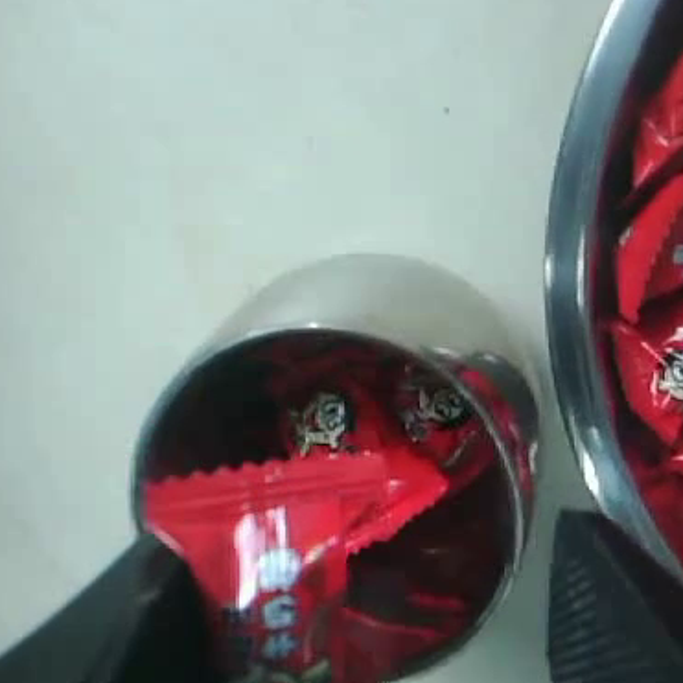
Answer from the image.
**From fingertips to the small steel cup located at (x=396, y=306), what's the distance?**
2.3 inches.

